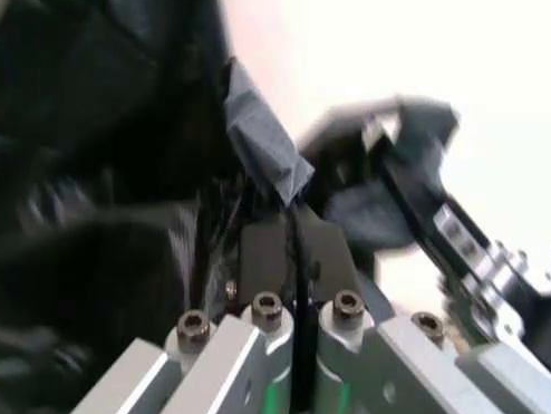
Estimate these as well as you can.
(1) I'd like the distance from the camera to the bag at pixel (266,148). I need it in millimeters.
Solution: 134
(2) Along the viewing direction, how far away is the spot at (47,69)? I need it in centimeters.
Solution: 30.3
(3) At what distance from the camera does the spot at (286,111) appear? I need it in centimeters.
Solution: 62.0
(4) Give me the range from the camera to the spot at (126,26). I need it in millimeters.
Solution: 351
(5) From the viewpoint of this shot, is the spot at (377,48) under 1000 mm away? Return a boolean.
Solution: True
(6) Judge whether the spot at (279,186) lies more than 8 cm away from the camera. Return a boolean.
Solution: True
